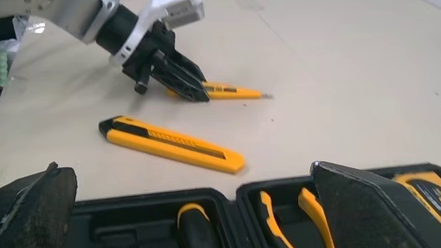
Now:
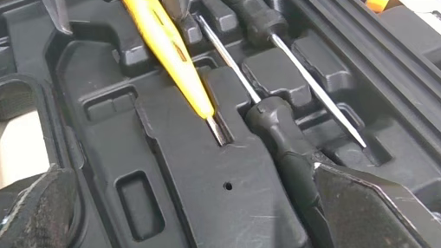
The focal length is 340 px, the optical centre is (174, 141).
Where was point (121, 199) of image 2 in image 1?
out of view
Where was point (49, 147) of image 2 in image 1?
out of view
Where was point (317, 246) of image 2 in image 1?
out of view
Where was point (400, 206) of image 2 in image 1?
on the gripper
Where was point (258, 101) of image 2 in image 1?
out of view
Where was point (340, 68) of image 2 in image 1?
out of view
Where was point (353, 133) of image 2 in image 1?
out of view
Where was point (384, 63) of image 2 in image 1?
out of view
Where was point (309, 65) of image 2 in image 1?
out of view
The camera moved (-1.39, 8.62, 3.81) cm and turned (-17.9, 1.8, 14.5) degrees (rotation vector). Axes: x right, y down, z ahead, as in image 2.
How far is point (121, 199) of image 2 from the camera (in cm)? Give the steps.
Same point in image 1: out of view, so can't triangulate
Depth by eye: about 13.9 cm
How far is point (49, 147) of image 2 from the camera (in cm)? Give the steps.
Same point in image 1: out of view, so can't triangulate
Depth by eye: about 14.0 cm
